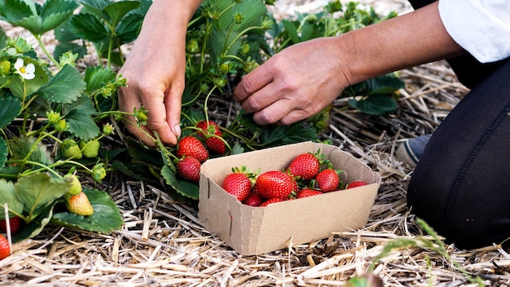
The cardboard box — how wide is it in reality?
9.7 cm.
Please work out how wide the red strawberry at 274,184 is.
2.6 cm.
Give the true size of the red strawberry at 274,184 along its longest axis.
3.7 cm.
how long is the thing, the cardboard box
17.3 cm.
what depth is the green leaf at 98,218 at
88.1 cm.
